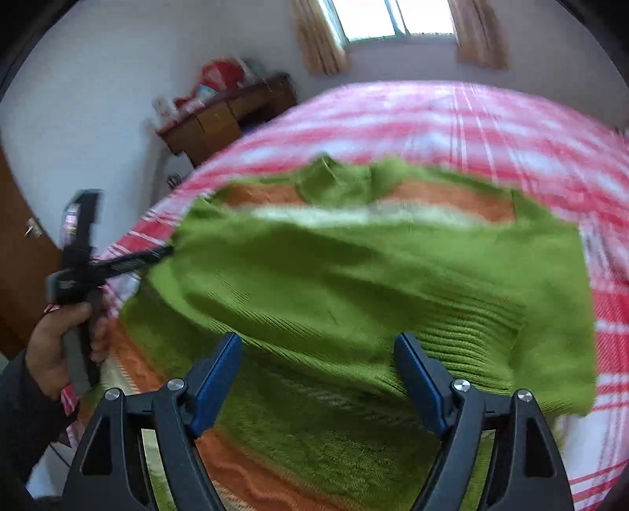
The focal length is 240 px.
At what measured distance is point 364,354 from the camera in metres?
0.114

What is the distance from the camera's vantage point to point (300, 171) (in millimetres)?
287

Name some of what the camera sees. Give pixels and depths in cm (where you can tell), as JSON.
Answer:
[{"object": "sweater", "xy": [354, 275], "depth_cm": 14.5}, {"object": "brown door", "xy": [19, 256]}]

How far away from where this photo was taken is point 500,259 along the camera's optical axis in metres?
0.121

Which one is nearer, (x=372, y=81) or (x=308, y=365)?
(x=308, y=365)

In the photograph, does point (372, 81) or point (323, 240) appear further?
point (372, 81)

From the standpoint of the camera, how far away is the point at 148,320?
19.3 centimetres

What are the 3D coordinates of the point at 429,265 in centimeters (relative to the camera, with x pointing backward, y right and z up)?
(-13.0, 6.5, 0.3)

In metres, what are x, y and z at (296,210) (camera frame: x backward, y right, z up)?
(-0.243, -0.022, 0.062)

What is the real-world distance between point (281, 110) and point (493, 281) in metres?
2.293

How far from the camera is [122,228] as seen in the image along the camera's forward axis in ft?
4.576

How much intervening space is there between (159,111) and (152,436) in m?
2.091

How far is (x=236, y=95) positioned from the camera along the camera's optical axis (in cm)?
141.3

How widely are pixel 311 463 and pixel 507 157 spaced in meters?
0.380

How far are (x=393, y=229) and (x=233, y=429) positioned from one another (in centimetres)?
16.3

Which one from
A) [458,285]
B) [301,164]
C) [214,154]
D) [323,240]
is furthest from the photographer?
[214,154]

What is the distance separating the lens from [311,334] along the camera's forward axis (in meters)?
0.130

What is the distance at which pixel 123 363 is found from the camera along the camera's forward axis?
0.545 ft
